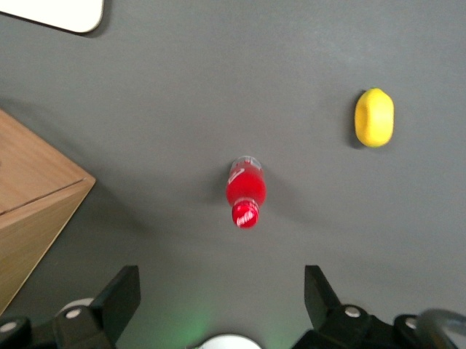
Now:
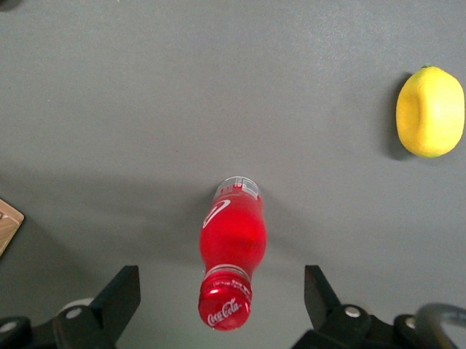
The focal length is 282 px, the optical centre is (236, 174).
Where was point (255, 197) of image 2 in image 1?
[259, 169]
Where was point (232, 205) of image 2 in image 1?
[246, 172]
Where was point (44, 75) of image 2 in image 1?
[116, 81]
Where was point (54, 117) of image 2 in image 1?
[121, 110]
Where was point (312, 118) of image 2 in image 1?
[298, 118]
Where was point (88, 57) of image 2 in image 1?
[147, 70]
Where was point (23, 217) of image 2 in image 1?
[95, 180]
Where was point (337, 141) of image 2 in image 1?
[315, 134]
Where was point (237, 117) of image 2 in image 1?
[247, 115]
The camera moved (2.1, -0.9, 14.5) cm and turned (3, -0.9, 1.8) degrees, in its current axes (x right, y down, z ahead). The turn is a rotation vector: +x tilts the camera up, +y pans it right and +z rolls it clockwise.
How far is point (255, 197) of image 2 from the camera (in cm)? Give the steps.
Match in image 1: (259, 169)
Lens distortion: small
Without the rotation = (259, 169) rotated by (-3, 0.9, -1.8) degrees = (264, 183)
Disparity in y = 183 - 197 = -14 px
Pixels from centre = 183 - 174 = 9 px
Depth = (focal length · move down - pixels from centre · move ahead) / disparity = (282 · (-0.9) - 9 · 14.5) / (-14) = (-253.8 - 130.5) / (-14) = -384.3 / (-14) = 27.4 cm
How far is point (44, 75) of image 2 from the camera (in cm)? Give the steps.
Match in image 1: (116, 81)
Lens distortion: small
Without the rotation = (116, 81) rotated by (-3, 0.9, -1.8) degrees = (120, 101)
Disparity in x = 120 - 44 = 76 px
Pixels from centre = 120 - 236 = -116 px
Depth = (focal length · move right - pixels from centre · move ahead) / disparity = (282 · 2.1 - (-116) · 14.5) / 76 = (592.2 - (-1682)) / 76 = 2274.2 / 76 = 29.9 cm
